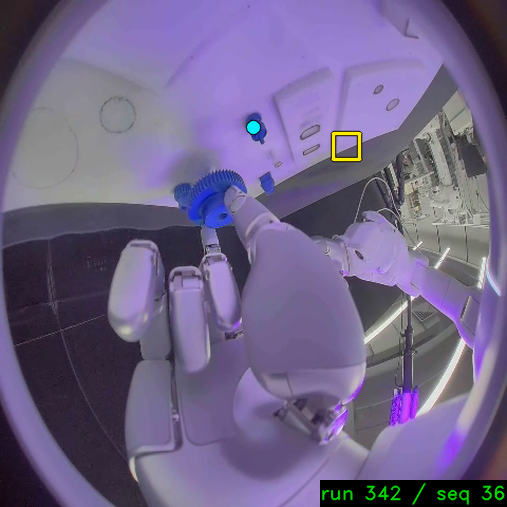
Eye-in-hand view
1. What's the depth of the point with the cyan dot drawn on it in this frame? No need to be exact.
Around 10cm.
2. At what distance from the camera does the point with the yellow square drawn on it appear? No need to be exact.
Maybe 18cm.
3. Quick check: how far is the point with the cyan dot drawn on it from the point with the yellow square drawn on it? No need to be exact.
About 18cm.
